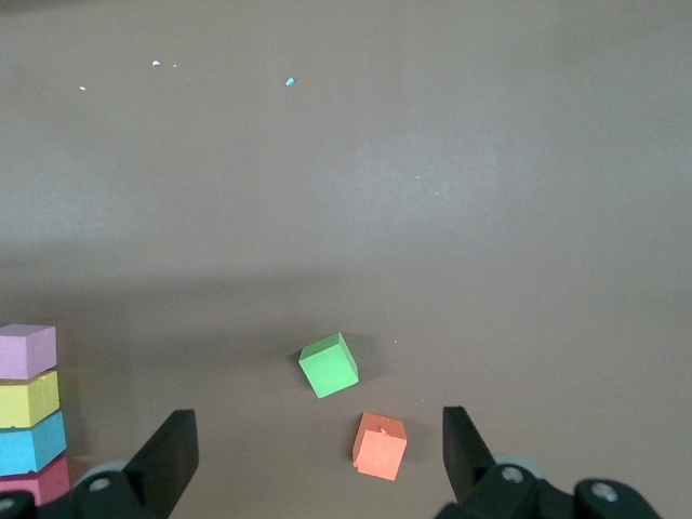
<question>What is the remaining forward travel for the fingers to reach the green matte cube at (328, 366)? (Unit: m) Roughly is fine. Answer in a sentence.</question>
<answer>I'd say 0.38 m.</answer>
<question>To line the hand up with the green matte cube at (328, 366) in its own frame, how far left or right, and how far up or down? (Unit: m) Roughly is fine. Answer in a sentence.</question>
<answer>It's 0.01 m left and 0.13 m down in the gripper's frame.</answer>
